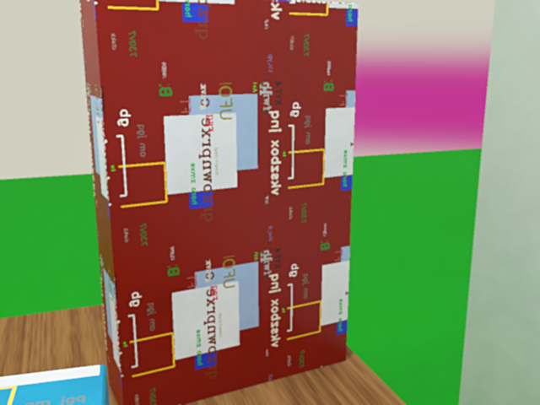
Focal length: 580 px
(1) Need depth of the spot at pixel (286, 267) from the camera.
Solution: 436 millimeters.
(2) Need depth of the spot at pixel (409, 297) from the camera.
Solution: 2268 millimeters.
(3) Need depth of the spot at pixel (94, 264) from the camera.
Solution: 2624 millimeters.
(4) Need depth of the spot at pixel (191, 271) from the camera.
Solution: 401 millimeters.
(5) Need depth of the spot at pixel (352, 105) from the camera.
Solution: 430 millimeters.
